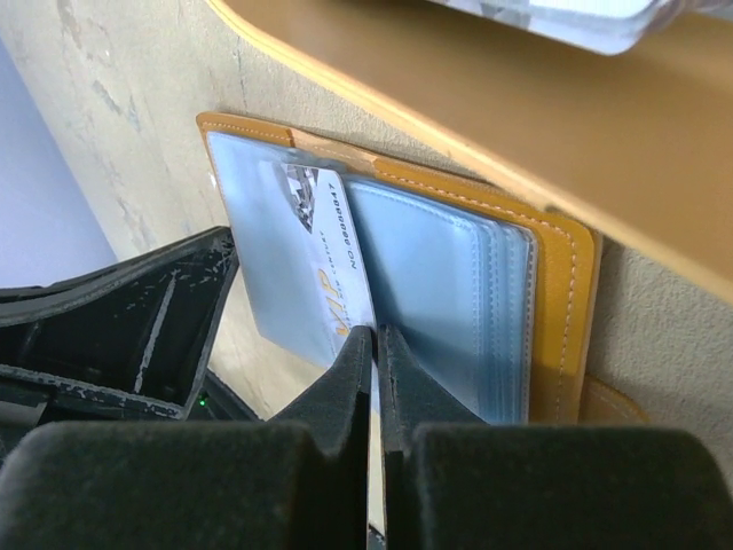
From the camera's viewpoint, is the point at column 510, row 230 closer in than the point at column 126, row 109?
yep
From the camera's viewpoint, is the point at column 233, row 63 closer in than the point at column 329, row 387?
nope
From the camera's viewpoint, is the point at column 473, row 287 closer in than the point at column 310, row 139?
yep
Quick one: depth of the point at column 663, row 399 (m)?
0.096 metres
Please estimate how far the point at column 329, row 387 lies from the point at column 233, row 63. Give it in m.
0.120 metres
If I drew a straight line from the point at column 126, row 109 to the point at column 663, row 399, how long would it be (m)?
0.291 metres
